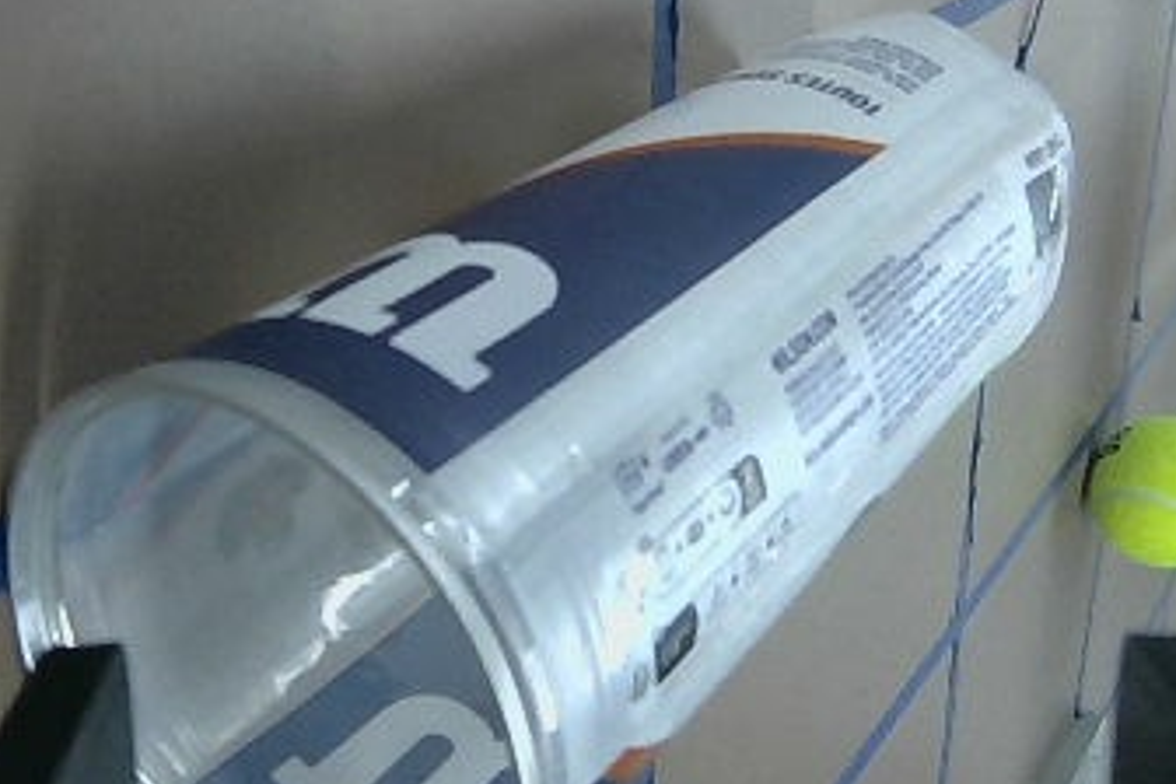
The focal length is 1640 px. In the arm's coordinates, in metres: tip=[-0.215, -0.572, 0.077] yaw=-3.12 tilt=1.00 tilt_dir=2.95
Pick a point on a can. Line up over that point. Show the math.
Can: pixel (442, 533)
Where the gripper would land: (518, 614)
Gap right in the picture ≈ -0.003 m
Gap up in the picture ≈ 0.008 m
Picture right, in the arm's axes = (cos(yaw), sin(yaw)) = (cos(-3.12), sin(-3.12)) = (-1.000, -0.022)
Picture up, in the arm's axes = (-sin(yaw), cos(yaw)) = (0.022, -1.000)
Move = gap right * picture right + gap up * picture up = -0.003 * (-1.000, -0.022) + 0.008 * (0.022, -1.000) = (0.003, -0.008) m
Goal = tip + move = (-0.215, -0.572) + (0.003, -0.008) = (-0.212, -0.580) m
Distance to move = sqrt(0.003^2 + (-0.008)^2) = 0.009 m
Lined up before the move (within 0.02 m)? 0.009 < 0.02, so yes
